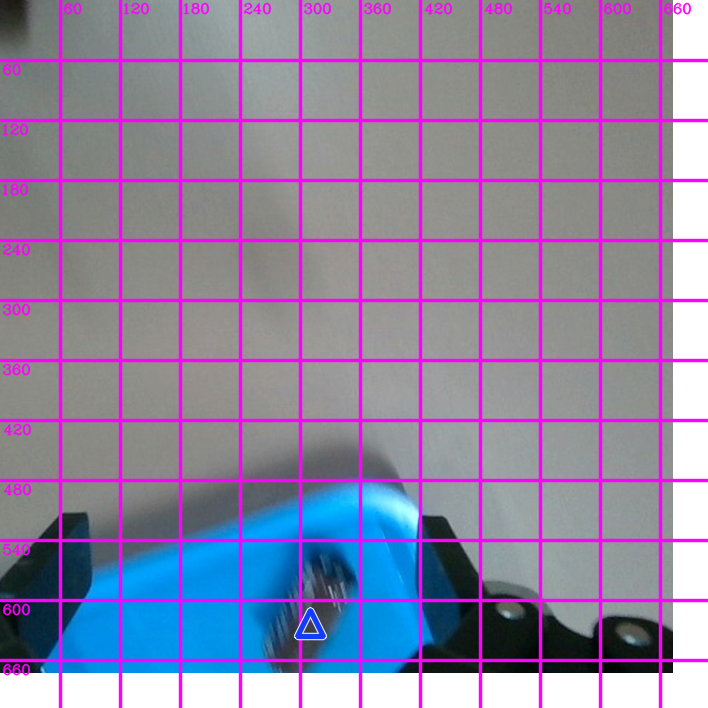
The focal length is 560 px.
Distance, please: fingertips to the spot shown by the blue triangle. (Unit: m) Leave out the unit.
0.155
